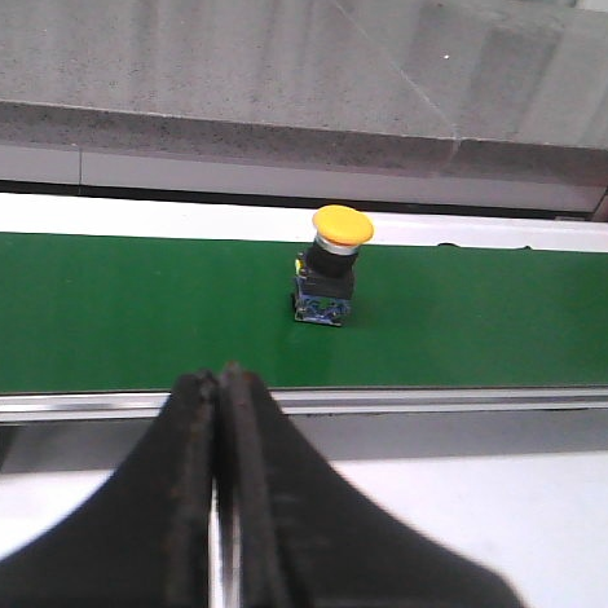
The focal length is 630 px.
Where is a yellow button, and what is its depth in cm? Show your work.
Pixel: (343, 225)
Opposite edges: (313, 218), (373, 233)
Apparent size = √((373 - 313)² + (233 - 218)²) = 62 px
Physical size ≈ 3.8 cm
Depth = focal length × physical size / apparent size = 630 × 3.8 / 62 = 38.6 cm
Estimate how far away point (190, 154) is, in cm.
61.3
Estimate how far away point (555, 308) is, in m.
0.472
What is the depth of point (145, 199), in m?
0.651
